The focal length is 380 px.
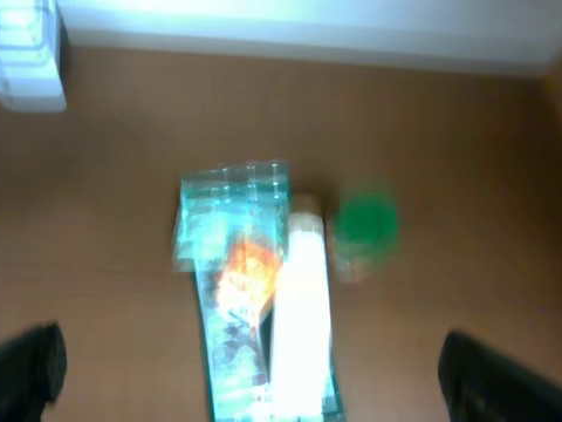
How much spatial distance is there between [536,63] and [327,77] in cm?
37.4

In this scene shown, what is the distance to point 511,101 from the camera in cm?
65.8

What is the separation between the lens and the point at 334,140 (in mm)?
561

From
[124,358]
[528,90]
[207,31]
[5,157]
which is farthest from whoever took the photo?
[528,90]

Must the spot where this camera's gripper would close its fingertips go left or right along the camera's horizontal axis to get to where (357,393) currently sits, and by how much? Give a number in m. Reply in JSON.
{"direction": "right", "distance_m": 0.092}

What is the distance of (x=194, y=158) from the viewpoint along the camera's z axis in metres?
0.506

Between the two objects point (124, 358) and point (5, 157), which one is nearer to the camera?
point (124, 358)

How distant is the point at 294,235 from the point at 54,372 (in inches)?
13.91

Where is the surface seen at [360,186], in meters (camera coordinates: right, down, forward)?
(0.107, -0.033, 0.534)

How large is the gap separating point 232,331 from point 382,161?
1.046 feet

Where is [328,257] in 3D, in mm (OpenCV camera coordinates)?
(58, 57, 482)

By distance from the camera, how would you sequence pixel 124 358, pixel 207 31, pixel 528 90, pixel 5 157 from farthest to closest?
pixel 528 90 → pixel 207 31 → pixel 5 157 → pixel 124 358

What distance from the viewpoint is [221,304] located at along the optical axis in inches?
15.75

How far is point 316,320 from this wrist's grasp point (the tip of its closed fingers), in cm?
32.8

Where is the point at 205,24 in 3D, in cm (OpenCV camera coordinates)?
(-11.7, -28.9, 57.4)

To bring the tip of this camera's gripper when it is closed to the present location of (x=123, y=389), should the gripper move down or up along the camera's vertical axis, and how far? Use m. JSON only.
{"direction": "down", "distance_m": 0.150}

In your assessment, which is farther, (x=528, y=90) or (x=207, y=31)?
(x=528, y=90)

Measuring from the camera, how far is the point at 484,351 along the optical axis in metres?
0.084

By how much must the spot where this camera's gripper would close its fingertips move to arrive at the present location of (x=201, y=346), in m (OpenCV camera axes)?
(-0.077, 0.114, 0.315)

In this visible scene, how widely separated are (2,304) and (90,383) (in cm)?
13.3

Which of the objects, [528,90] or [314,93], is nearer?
[314,93]

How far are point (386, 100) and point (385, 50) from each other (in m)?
0.098

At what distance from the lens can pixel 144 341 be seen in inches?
15.72

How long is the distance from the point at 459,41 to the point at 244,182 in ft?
1.418

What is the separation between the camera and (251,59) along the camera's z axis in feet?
1.965

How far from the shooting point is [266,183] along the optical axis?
0.508 meters

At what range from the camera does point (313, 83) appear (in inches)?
23.60
